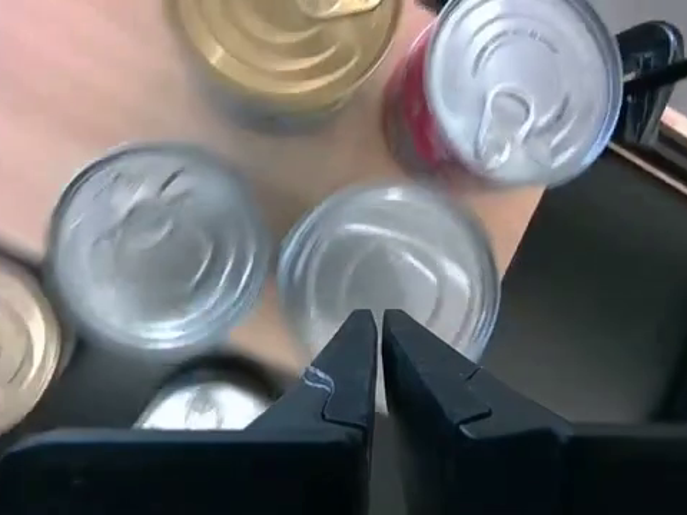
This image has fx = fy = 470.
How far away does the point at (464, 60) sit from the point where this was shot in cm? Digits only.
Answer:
18.3
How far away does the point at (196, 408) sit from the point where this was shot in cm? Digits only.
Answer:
24.6
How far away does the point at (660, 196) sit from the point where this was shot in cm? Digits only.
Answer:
32.0
